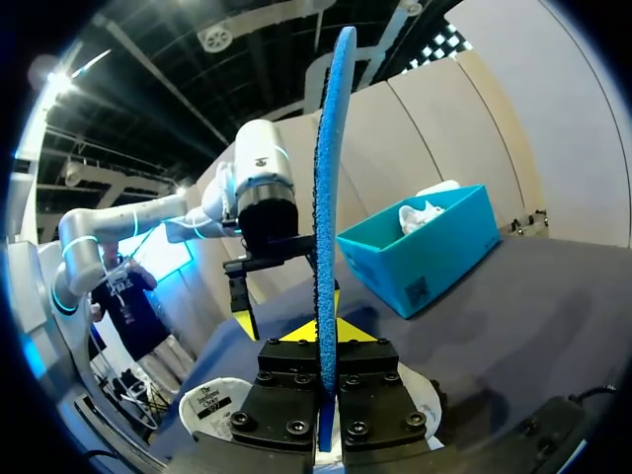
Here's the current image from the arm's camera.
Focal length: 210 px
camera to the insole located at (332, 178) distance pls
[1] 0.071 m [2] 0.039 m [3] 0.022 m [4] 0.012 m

1

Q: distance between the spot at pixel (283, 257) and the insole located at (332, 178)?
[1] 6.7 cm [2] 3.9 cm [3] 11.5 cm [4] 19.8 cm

4

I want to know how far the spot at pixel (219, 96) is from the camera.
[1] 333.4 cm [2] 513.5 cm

1

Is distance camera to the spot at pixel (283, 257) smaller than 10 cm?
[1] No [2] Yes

1

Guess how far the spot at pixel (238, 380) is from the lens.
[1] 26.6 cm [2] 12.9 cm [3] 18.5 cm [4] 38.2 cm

2

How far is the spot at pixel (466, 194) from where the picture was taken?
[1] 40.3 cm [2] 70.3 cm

1

